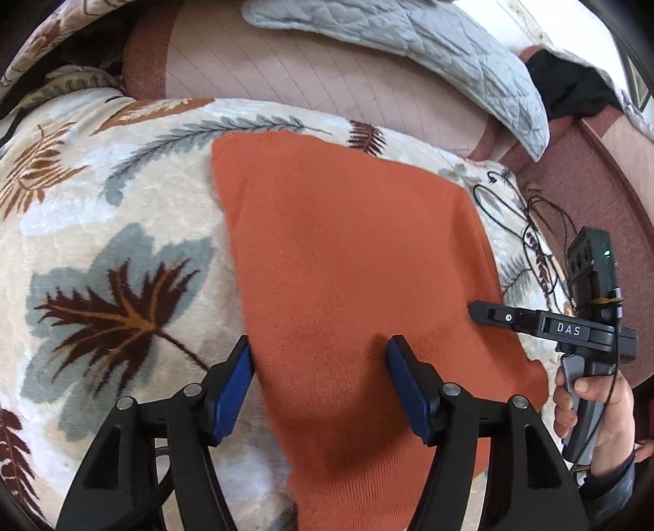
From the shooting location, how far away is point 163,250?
0.14 meters

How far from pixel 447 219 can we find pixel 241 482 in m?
0.26

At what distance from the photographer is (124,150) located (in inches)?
6.55

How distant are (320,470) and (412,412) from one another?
5.6cm

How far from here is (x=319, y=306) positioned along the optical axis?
5.18 inches

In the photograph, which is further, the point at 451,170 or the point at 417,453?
the point at 451,170

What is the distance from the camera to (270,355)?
0.376 ft

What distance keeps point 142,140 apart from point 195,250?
0.509ft

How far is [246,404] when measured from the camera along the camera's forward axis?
0.395ft

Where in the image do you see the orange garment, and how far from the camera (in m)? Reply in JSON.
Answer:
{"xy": [348, 253], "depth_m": 0.152}

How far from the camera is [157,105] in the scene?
0.22 meters

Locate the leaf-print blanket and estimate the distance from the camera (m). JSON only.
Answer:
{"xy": [115, 229], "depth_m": 0.135}

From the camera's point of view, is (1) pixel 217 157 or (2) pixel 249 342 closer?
(2) pixel 249 342

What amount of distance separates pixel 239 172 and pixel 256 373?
13.4cm

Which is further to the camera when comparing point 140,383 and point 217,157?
point 217,157

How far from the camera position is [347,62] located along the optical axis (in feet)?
0.93

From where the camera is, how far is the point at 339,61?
0.28 m

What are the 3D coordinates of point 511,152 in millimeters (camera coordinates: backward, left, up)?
(-486, -514, 331)

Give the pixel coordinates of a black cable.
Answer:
(531,229)

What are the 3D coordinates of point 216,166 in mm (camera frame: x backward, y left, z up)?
(-169, 81, 82)
